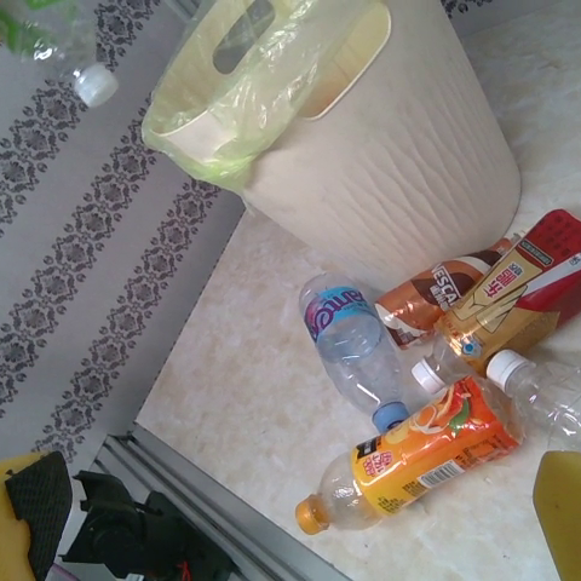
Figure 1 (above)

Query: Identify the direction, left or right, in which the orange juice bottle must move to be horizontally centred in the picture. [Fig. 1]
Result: left
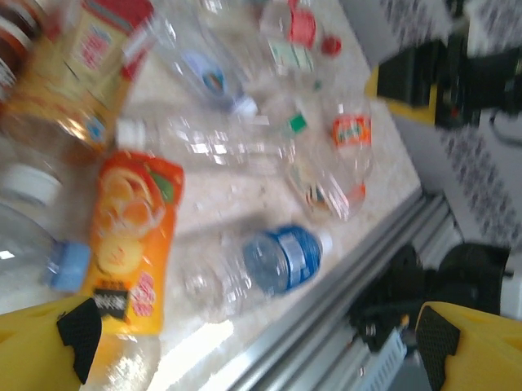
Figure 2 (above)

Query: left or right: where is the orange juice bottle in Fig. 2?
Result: left
